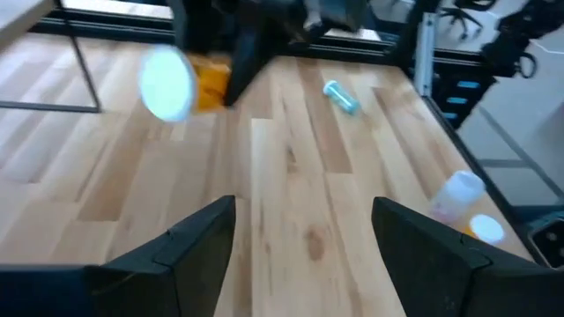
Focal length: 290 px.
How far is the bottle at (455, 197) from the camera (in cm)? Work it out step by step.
Actual span ~ 3.5 cm
Edge pixels: (443, 185), (467, 208)
Span in the image = sqrt((467 - 443)**2 + (208 - 185)**2) = 33 px
Distance from the camera = focal length * actual span / span in the image = 290 * 3.5 / 33 = 30.8 cm
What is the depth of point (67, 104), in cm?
38.8
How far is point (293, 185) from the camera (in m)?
0.347
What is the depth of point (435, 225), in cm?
8.1
